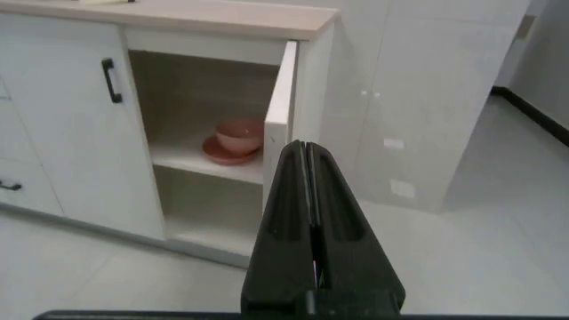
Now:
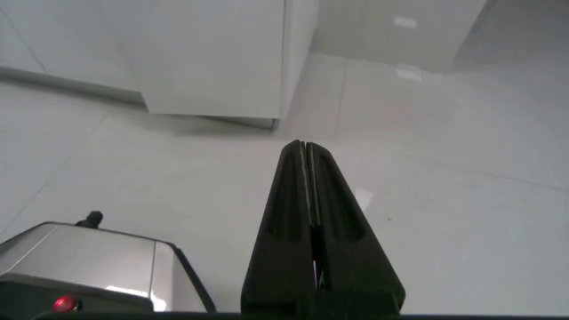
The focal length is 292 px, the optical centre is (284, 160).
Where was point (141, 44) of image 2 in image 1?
[158, 198]
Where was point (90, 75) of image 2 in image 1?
[105, 218]
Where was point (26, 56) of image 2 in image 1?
[50, 200]
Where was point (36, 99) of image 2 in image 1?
[46, 236]
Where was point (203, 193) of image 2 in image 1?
out of view
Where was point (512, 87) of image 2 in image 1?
[503, 226]
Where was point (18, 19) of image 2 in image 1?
[54, 174]
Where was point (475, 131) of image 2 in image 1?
[476, 275]
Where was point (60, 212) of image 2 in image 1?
out of view
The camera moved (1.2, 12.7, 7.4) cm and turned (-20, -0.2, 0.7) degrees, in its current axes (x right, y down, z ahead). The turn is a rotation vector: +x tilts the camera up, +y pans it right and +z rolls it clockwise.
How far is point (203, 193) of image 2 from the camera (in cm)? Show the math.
In image 1: out of view, so can't triangulate
Depth: about 79.9 cm
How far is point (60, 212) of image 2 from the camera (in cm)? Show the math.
In image 1: out of view, so can't triangulate
Depth: about 75.3 cm
